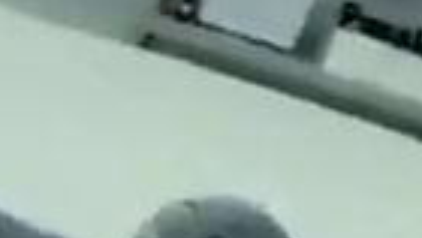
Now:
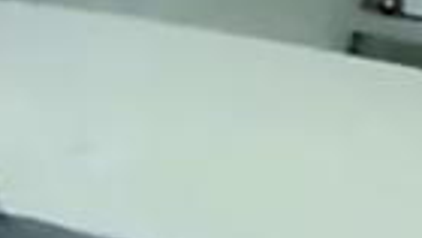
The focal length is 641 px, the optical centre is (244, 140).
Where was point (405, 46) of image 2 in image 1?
[197, 51]
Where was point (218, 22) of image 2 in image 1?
[13, 10]
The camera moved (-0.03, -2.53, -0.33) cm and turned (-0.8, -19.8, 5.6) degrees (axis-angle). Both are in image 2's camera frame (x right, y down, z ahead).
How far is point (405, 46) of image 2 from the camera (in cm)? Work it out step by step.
In image 1: (197, 51)
Lens distortion: too large to triangulate
Estimated depth ≈ 246.8 cm
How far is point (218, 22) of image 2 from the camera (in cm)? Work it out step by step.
In image 1: (13, 10)
Lens distortion: too large to triangulate
Estimated depth ≈ 274.1 cm
